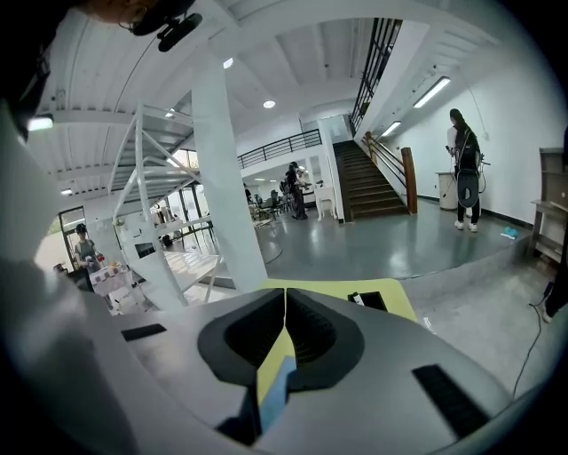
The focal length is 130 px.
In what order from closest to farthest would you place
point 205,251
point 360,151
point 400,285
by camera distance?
point 400,285, point 205,251, point 360,151

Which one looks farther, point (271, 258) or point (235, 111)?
point (235, 111)

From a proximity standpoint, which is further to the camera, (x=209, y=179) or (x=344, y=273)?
(x=344, y=273)

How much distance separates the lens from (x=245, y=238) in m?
1.08

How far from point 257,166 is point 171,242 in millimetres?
4638

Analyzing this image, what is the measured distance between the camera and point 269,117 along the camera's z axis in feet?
16.91

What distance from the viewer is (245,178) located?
5.96m

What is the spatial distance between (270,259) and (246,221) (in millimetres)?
825

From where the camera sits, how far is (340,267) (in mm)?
1279

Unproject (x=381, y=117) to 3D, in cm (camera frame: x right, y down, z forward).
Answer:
(251.9, -274.1, 253.8)

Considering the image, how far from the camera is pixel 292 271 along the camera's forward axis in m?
1.41

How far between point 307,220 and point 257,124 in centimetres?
525.7

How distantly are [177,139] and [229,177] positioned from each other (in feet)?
2.68

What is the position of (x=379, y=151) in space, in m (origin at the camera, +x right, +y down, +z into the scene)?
(2.613, -1.958, 3.028)

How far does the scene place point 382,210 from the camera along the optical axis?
2371mm

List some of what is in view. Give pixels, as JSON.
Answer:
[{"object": "blue notebook", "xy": [273, 391]}]

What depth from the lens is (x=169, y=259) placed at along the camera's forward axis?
1.35m

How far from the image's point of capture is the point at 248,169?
591.8 centimetres
